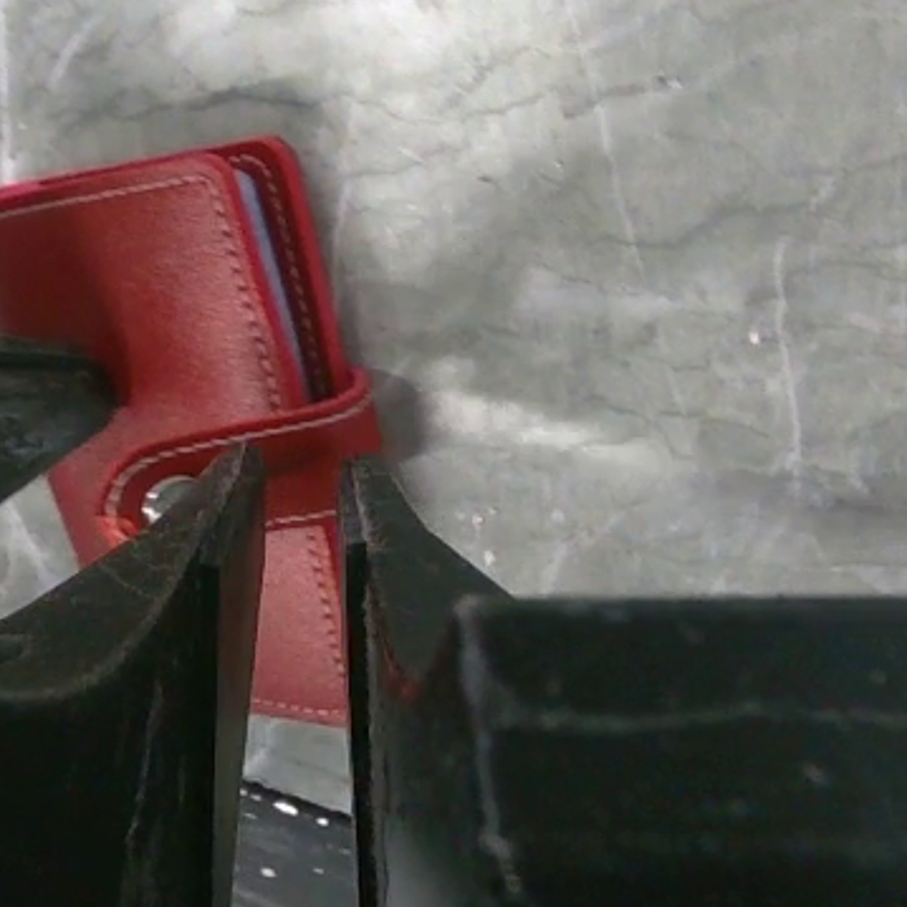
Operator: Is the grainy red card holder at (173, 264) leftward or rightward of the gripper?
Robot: left
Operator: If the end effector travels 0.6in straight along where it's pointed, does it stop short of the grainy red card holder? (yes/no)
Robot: yes
